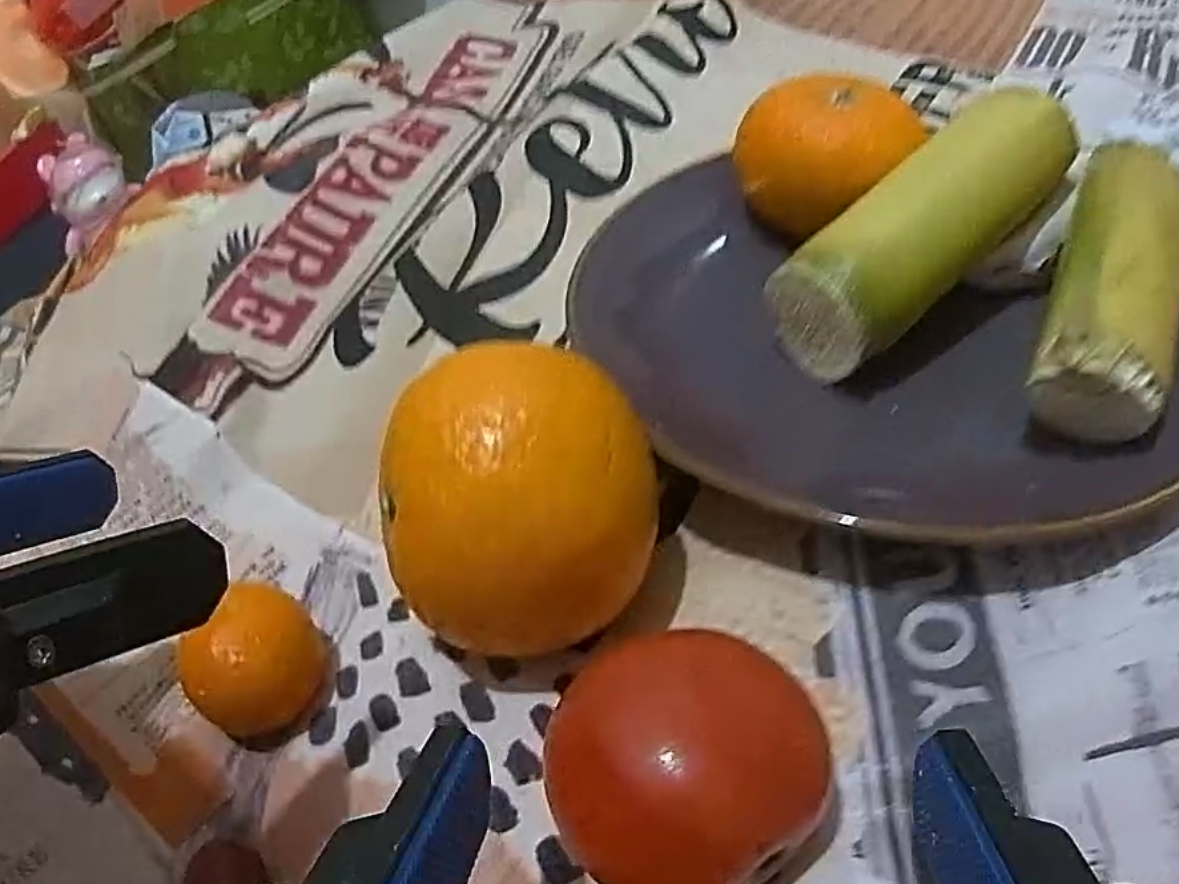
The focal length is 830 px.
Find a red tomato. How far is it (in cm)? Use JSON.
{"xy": [687, 768], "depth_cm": 12.0}
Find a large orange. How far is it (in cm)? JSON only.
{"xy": [520, 494], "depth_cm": 14.7}
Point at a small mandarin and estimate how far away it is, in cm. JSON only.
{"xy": [249, 661], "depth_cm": 16.5}
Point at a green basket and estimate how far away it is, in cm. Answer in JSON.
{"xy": [254, 21], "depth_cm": 106.8}
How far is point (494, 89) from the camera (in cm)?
37.5
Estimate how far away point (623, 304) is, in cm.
22.5
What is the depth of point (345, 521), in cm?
21.7
